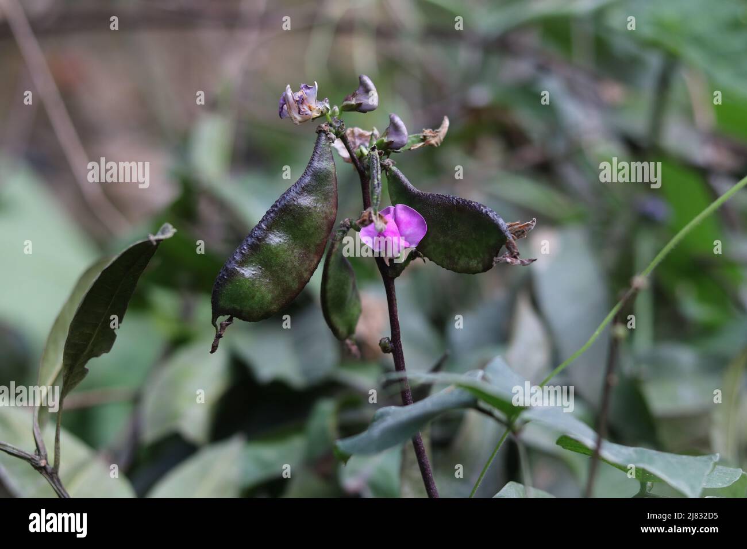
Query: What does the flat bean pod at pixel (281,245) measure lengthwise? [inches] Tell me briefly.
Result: 2.4 in.
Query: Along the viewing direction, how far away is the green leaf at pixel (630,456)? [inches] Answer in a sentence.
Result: It's roughly 9.5 in from the lens.
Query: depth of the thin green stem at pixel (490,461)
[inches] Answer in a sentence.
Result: The depth is 9.5 in.
